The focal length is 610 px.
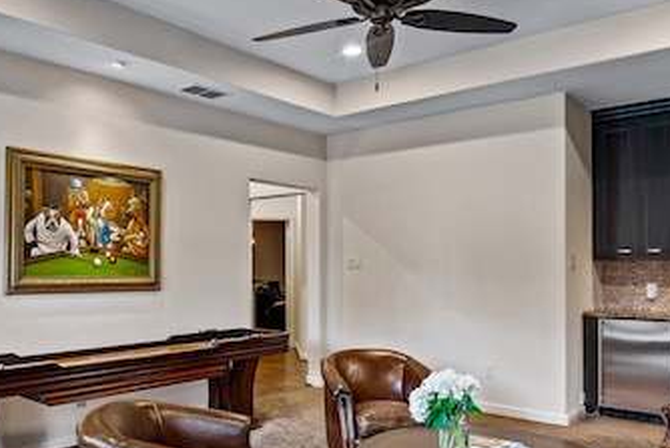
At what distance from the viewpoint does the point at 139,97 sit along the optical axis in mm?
5076

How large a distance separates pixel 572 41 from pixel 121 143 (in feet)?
11.8

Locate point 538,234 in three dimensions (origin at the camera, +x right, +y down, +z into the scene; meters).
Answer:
(1.80, 0.10, 5.59)

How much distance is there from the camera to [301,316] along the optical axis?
933 centimetres

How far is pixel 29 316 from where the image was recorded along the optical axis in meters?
4.21

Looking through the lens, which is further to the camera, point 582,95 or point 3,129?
point 582,95

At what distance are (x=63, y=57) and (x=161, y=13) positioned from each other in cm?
78

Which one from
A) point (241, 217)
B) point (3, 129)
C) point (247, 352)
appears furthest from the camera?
point (241, 217)

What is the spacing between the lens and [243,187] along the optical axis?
5.97m

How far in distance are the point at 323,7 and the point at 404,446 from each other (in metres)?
2.97

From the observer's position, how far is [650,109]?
5869mm

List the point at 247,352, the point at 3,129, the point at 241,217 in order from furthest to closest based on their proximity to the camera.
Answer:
1. the point at 241,217
2. the point at 247,352
3. the point at 3,129

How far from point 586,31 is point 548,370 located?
283 cm

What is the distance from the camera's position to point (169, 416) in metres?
2.88

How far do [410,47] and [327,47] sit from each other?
68cm

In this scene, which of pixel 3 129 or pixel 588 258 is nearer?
pixel 3 129

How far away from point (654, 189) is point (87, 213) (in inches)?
197

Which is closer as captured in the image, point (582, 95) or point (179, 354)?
point (179, 354)

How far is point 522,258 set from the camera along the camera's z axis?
5.67 metres

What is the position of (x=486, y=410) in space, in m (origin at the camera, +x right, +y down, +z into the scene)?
(1.42, 1.77, 5.79)

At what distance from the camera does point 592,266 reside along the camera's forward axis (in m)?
6.13

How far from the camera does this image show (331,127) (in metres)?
6.72

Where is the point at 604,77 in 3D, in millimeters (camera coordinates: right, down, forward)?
(2131, -1154, 5078)
